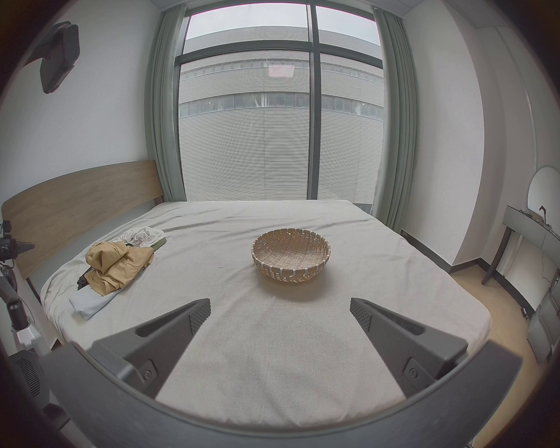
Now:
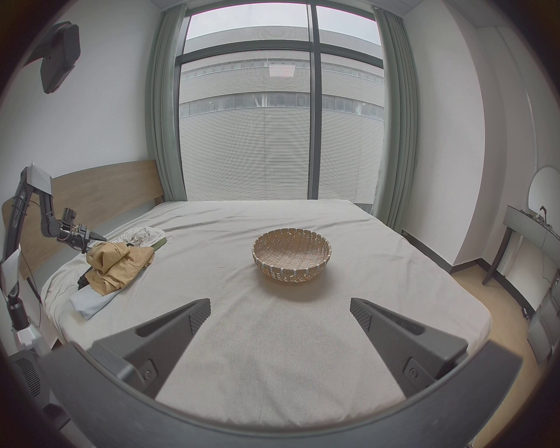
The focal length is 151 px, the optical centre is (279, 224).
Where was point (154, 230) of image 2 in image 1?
[153, 230]
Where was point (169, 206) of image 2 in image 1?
[168, 206]
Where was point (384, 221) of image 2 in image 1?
[383, 221]
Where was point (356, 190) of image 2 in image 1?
[355, 190]
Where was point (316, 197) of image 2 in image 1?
[315, 197]
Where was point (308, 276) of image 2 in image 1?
[307, 276]
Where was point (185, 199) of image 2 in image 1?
[185, 199]
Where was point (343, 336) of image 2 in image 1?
[342, 336]
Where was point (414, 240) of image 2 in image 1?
[414, 240]
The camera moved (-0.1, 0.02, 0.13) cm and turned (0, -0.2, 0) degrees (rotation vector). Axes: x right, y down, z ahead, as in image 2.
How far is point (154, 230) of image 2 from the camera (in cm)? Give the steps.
Match in image 1: (153, 230)
Lens distortion: too large to triangulate
Estimated depth ≈ 67.8 cm
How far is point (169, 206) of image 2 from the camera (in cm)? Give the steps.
Match in image 1: (168, 206)
Lens distortion: too large to triangulate
Estimated depth ≈ 124.2 cm
